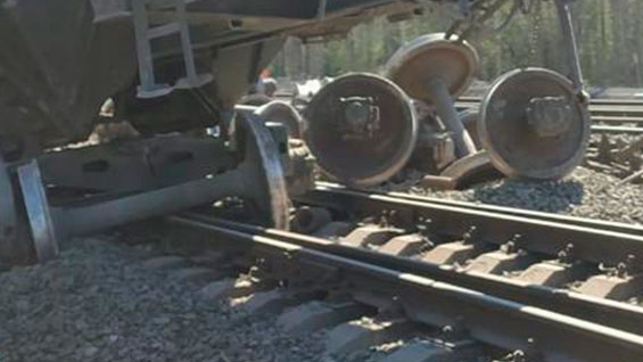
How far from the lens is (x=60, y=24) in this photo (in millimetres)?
6257

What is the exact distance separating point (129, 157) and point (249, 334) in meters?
3.29

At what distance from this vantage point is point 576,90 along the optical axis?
24.9 ft

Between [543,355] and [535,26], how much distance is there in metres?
35.5

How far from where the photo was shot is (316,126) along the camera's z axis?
29.3ft

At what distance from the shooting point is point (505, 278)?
506 cm

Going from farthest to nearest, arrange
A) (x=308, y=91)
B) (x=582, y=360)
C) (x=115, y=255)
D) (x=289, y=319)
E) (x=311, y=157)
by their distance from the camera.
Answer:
(x=308, y=91) > (x=311, y=157) > (x=115, y=255) > (x=289, y=319) > (x=582, y=360)

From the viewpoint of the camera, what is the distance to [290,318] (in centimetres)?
497

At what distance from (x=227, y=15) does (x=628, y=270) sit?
3008 mm

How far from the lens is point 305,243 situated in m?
6.03

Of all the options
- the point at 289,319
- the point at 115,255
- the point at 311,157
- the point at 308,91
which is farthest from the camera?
the point at 308,91

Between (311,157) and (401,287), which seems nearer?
(401,287)

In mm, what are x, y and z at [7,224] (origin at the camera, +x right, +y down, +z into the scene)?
(-1994, 273, 6493)

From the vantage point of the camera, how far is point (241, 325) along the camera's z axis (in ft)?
16.4

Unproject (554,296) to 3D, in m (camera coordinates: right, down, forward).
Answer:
(1.06, 0.53, 4.47)

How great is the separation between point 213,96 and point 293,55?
104 ft

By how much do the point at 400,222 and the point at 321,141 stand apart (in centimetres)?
212

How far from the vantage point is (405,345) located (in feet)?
14.6

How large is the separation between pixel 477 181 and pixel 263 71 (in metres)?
2.16

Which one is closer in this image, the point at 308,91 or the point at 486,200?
the point at 486,200

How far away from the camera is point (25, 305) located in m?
5.64

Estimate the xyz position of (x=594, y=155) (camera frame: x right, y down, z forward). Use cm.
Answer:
(275, -26, 980)

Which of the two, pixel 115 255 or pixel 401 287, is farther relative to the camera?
pixel 115 255
